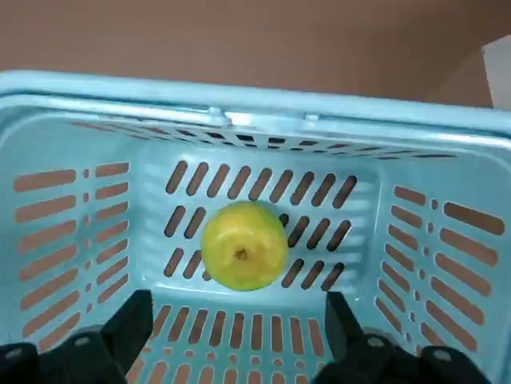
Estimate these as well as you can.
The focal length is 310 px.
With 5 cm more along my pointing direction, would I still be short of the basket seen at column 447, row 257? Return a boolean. true
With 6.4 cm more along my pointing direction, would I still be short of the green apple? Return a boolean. true
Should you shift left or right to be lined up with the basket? right
